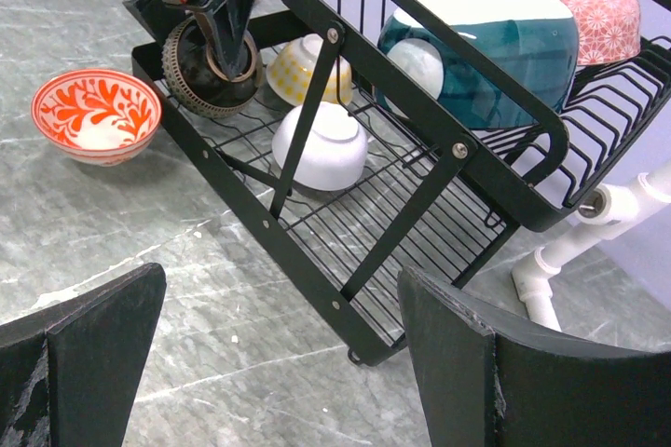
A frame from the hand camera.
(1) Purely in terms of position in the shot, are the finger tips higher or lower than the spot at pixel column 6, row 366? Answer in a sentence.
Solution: In the shot, the finger tips appear higher than the spot at pixel column 6, row 366.
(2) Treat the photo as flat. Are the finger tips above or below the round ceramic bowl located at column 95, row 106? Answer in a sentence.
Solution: In the photo, the finger tips are below the round ceramic bowl located at column 95, row 106.
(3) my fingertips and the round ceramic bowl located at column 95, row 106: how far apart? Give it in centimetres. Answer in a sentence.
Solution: The Euclidean distance from the gripper fingertips to the round ceramic bowl located at column 95, row 106 is 37.9cm.
